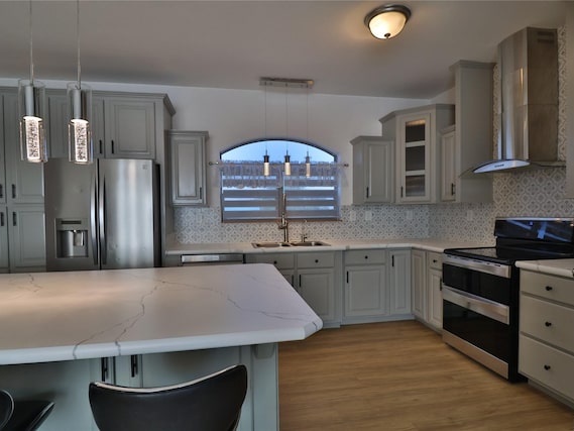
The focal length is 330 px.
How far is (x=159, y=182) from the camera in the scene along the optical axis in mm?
3323

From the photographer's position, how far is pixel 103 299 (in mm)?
1457

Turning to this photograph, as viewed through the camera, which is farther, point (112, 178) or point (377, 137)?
point (377, 137)

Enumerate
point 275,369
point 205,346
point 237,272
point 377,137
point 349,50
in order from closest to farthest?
point 205,346
point 275,369
point 237,272
point 349,50
point 377,137

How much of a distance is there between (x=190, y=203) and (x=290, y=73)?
171 cm

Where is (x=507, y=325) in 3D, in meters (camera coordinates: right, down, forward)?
(1.58, 0.79, 2.36)

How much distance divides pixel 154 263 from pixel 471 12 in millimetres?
3256

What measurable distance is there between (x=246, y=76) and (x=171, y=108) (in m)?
0.89

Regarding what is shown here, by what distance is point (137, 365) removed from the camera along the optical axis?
1.31 m

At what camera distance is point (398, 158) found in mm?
3838

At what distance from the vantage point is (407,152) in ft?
12.4

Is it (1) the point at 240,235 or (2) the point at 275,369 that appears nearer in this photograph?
(2) the point at 275,369

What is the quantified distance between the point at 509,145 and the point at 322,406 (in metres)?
2.47

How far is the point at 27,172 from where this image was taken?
10.2 feet

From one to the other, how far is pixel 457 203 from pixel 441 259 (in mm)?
779

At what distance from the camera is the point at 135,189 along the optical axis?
3.02 m

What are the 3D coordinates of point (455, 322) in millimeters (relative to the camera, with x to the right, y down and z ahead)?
(1479, 939, 2894)

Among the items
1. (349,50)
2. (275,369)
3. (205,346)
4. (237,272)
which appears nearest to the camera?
(205,346)

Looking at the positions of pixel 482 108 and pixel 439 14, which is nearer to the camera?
pixel 439 14

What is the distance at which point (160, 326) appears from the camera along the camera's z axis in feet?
3.67

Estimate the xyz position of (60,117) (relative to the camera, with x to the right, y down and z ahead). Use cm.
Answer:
(-213, -92, 313)

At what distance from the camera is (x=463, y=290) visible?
2769 mm

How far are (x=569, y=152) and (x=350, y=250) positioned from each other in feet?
6.57
